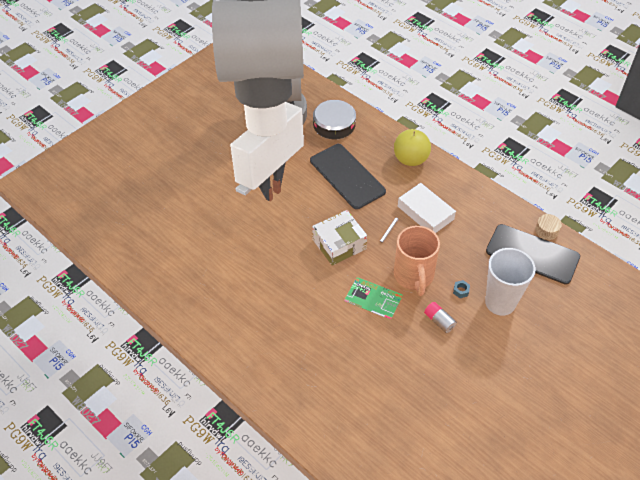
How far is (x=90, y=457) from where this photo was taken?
6.740 ft

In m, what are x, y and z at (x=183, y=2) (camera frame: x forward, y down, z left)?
(3.227, -0.974, 0.560)

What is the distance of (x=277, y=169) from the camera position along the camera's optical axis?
3.388 ft

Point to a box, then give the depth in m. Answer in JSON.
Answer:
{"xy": [426, 208], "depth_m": 1.417}

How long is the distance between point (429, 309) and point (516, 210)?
0.291 m

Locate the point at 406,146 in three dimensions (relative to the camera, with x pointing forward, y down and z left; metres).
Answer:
(1.467, -0.174, -0.161)

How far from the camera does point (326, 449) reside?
1.171m

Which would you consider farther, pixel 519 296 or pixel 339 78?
pixel 339 78

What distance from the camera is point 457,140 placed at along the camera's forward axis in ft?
8.974

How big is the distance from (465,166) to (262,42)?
0.747m

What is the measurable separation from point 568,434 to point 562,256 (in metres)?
0.328

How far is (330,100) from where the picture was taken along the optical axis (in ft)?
5.172

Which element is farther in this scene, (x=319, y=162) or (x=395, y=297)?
(x=319, y=162)

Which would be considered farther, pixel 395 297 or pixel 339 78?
pixel 339 78

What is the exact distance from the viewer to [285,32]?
0.850 metres

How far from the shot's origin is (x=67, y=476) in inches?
79.69

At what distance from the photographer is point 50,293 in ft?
7.766

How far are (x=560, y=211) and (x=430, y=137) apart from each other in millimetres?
516
